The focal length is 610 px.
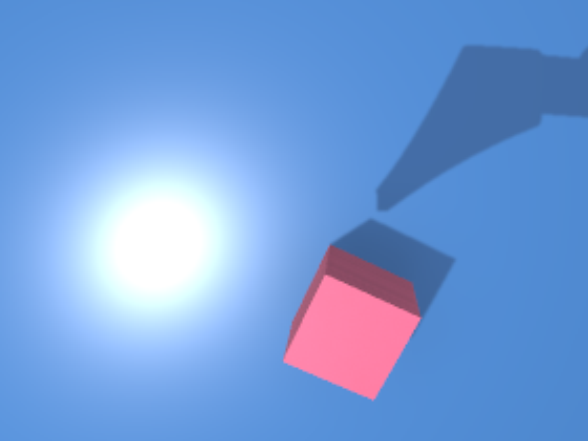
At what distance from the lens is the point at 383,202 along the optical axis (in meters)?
0.244

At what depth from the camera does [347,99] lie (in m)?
0.236

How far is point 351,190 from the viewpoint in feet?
0.801

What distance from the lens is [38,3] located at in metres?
0.237

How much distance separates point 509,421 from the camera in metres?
0.262

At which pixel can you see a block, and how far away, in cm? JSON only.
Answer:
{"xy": [351, 324], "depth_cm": 21.7}

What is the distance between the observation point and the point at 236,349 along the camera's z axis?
0.874 ft

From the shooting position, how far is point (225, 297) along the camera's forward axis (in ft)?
0.855
